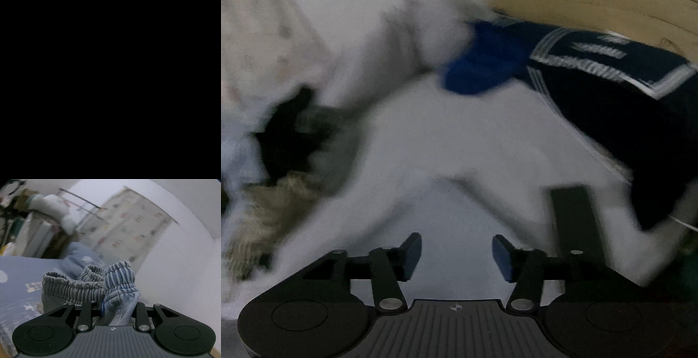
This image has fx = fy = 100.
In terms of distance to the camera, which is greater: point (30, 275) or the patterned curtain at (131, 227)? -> patterned curtain at (131, 227)
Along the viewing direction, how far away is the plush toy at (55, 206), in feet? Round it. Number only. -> 3
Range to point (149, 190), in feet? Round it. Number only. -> 5
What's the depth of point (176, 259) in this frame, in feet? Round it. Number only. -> 5
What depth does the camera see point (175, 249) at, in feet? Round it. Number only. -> 5
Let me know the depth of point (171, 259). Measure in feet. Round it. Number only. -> 5
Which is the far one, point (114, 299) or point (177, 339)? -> point (114, 299)
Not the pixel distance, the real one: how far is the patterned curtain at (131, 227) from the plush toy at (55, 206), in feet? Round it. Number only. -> 4
